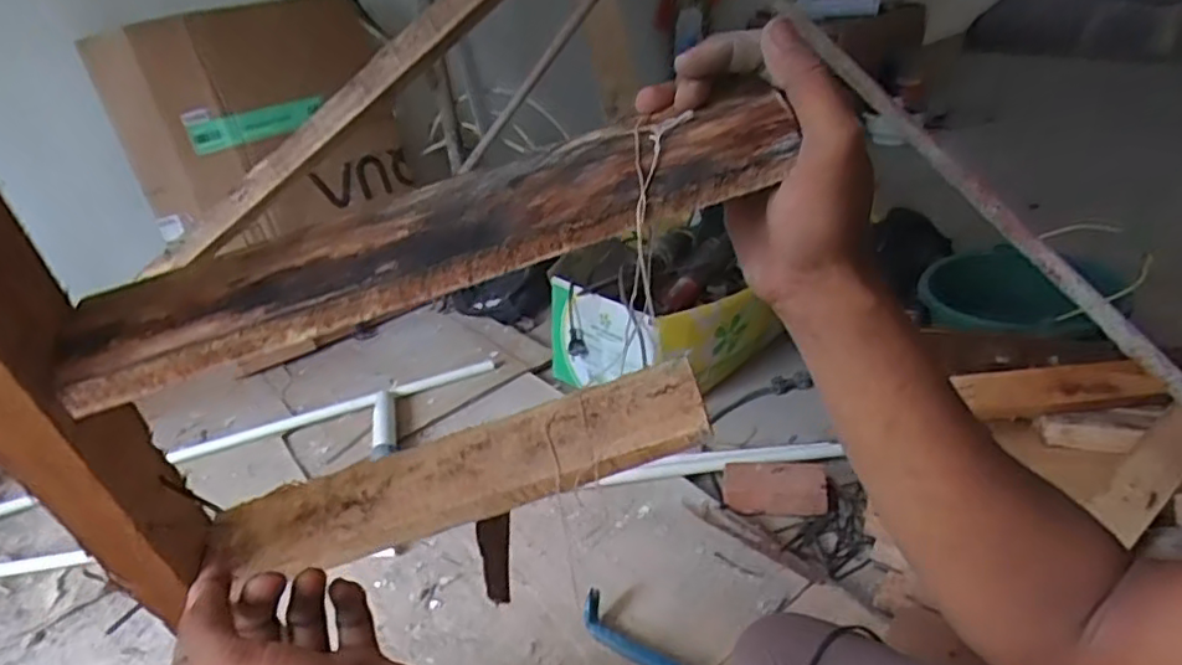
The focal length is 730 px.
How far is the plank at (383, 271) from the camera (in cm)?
32.2
